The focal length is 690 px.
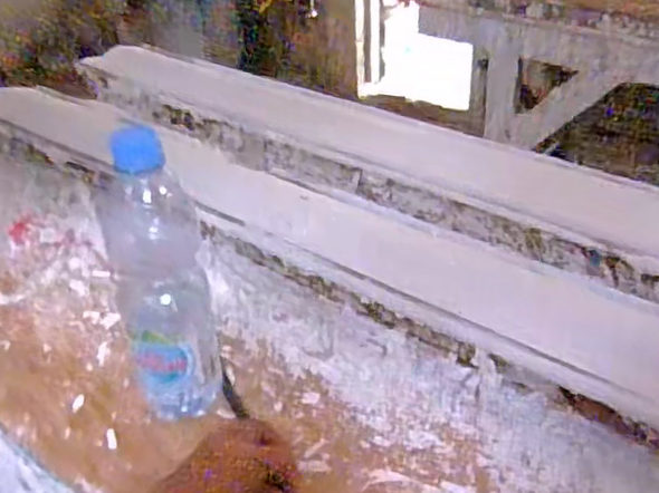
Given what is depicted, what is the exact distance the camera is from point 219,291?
0.689 m

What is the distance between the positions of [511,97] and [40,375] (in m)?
1.387

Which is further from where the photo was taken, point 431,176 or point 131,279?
point 431,176

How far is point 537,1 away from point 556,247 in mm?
1086

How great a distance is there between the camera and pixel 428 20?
1.751m

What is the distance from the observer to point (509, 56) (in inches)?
66.19

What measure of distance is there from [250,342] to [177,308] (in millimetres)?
140

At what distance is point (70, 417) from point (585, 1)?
1.427m

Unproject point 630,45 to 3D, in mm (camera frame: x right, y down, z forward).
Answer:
(658, -441, 1516)

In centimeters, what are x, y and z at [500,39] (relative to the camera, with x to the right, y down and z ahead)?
(41.5, -50.1, 167.7)

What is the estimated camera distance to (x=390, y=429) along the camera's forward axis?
0.552m

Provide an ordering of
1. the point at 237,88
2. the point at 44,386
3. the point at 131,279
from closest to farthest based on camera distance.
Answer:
the point at 131,279 → the point at 44,386 → the point at 237,88

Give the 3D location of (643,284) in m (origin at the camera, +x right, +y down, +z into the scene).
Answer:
(0.303, 0.037, 0.669)

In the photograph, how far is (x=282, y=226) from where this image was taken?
724 millimetres

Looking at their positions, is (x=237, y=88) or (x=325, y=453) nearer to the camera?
(x=325, y=453)

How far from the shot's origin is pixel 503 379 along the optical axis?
0.582 m

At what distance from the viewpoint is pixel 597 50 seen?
61.30 inches

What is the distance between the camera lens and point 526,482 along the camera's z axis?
0.504m

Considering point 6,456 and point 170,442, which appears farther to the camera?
point 6,456

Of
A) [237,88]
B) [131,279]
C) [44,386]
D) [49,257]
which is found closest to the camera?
[131,279]

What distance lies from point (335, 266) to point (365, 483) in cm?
22.5

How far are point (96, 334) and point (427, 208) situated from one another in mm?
387

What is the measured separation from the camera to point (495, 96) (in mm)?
1726
